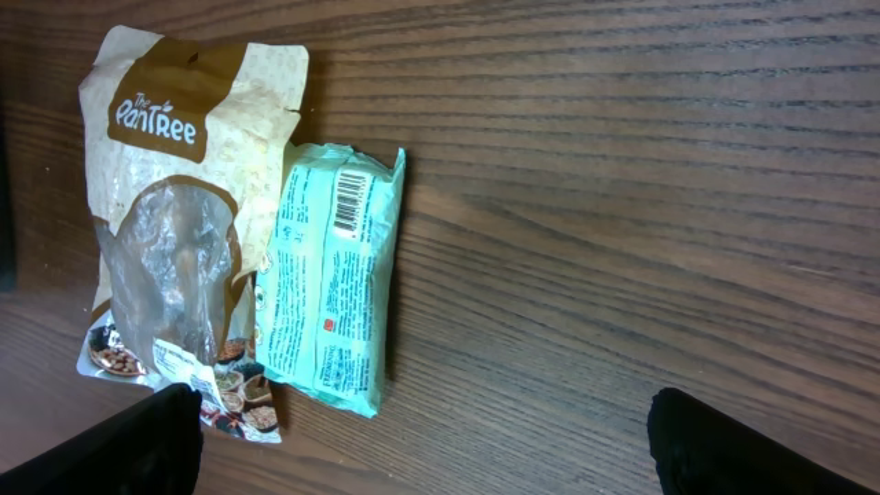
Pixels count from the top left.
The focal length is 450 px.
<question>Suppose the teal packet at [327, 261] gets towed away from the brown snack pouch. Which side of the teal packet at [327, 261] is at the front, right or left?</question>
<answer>right</answer>
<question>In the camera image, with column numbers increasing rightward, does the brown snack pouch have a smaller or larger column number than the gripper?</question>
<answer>smaller</answer>
